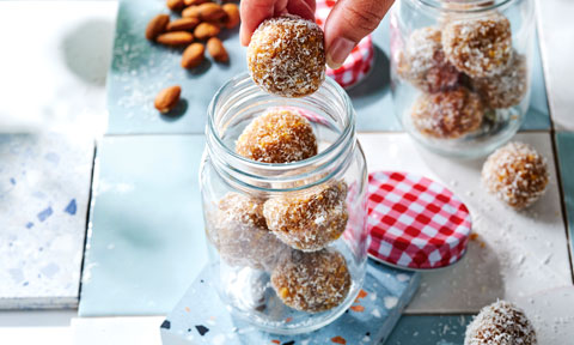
Depth reading at the almond @ (175, 38) in metres? -> 0.779 m
Guess how far the bliss ball @ (309, 216) is from the lens. (in metres) -> 0.569 m
Which one is more in the foreground, the red and white checked jar lid @ (415, 222) or the spot at (73, 26)? -> The red and white checked jar lid @ (415, 222)
